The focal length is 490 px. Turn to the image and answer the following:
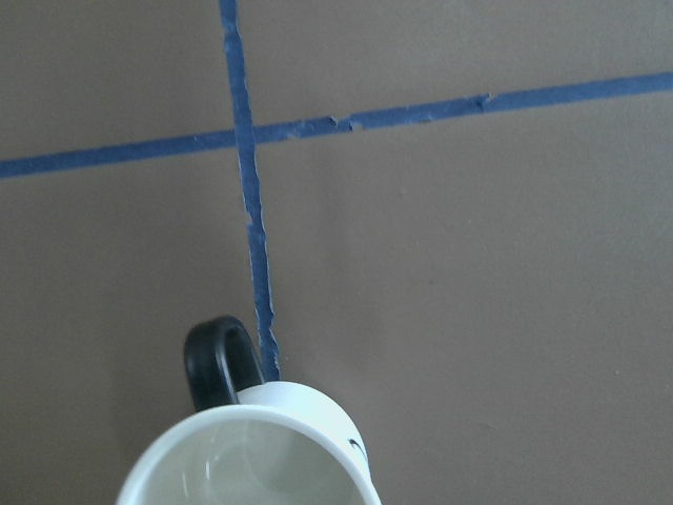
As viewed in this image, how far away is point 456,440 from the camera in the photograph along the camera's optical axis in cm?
27.7

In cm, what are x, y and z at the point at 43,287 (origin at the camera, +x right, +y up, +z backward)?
(-17.5, -2.0, -29.1)

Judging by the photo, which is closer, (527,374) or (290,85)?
(527,374)

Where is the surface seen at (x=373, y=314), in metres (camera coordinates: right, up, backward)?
(0.022, -0.035, -0.284)

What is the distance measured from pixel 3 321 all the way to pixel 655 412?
1.252 feet

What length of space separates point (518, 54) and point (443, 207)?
0.106 meters

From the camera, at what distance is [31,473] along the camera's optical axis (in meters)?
0.280

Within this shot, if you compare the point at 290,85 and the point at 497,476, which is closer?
the point at 497,476

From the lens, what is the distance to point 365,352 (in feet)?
0.927

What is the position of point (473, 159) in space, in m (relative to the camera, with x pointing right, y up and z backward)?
(0.082, 0.057, -0.291)

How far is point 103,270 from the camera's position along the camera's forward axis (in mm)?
291

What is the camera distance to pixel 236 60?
0.989ft

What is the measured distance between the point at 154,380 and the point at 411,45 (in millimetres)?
253

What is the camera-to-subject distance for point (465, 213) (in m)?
0.288

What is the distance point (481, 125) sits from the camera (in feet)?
0.961

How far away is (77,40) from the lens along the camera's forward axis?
0.306 meters

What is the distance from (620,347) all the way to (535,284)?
59 mm

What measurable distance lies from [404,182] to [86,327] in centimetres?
20.6

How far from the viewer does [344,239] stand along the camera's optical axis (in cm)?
28.9

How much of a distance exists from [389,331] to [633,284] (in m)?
0.143
